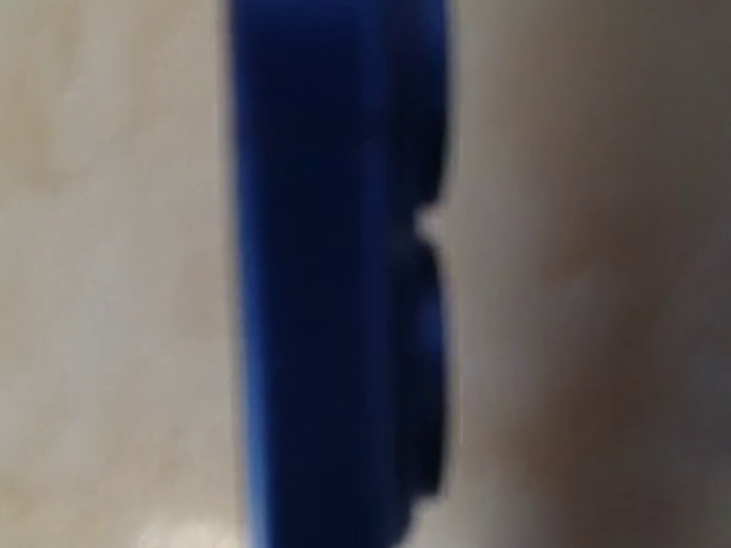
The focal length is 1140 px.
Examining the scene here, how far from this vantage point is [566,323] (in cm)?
13.7

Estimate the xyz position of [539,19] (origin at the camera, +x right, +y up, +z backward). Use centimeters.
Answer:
(2.1, 3.0, -13.3)

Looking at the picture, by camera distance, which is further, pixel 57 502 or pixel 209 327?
pixel 57 502

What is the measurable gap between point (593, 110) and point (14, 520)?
0.131 meters

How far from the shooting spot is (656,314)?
13.1 cm

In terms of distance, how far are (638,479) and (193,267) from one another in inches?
2.82

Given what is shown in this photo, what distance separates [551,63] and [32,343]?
103 millimetres

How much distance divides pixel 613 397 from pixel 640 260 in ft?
0.056

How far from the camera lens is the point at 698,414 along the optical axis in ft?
0.425

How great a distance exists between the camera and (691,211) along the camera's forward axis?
5.00 inches

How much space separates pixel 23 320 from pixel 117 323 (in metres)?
0.023

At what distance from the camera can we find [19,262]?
7.40 inches

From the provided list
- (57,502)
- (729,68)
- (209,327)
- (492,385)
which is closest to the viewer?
(729,68)

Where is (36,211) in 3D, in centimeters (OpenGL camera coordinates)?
(-5.4, 1.1, -18.4)

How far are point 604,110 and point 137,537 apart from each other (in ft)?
0.345

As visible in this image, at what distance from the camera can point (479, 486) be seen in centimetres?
14.7

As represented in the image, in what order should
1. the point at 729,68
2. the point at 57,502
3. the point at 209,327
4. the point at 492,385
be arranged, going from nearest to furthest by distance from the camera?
the point at 729,68 → the point at 492,385 → the point at 209,327 → the point at 57,502

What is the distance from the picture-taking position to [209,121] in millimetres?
162

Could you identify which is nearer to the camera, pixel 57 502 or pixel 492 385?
pixel 492 385

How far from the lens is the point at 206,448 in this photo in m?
0.172

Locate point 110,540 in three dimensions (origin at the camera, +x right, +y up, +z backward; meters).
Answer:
(-0.043, -0.045, -0.187)

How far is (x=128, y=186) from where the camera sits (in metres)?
0.172

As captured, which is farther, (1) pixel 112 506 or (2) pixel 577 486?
(1) pixel 112 506
